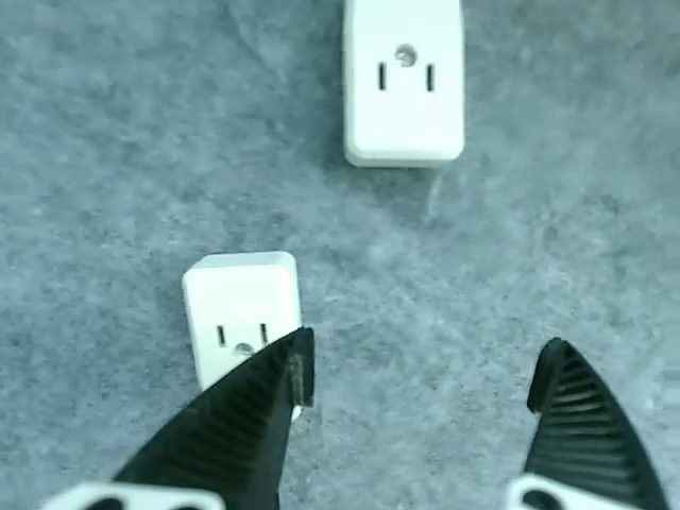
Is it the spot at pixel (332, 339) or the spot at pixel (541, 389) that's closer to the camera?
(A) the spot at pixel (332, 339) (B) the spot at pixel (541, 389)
B
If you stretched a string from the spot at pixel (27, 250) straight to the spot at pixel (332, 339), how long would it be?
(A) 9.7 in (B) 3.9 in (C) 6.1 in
B
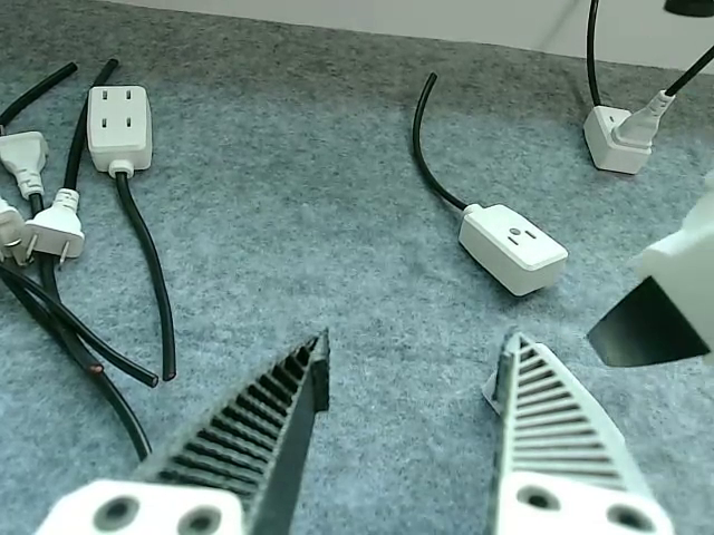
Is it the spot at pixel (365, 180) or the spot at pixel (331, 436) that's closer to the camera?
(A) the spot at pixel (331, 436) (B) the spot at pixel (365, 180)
A
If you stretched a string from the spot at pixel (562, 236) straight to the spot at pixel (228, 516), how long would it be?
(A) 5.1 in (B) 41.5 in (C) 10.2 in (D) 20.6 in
C
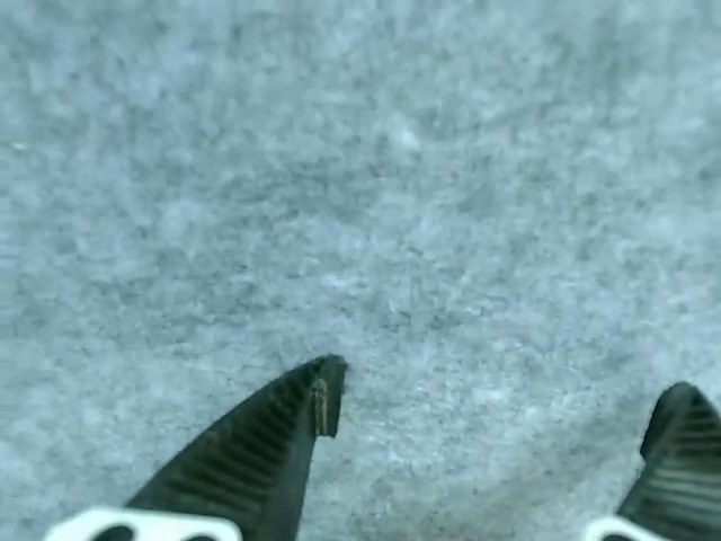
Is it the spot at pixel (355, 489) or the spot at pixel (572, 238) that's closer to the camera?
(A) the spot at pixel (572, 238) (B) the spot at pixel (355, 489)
A
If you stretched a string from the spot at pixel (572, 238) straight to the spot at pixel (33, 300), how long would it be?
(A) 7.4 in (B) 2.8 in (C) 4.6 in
C
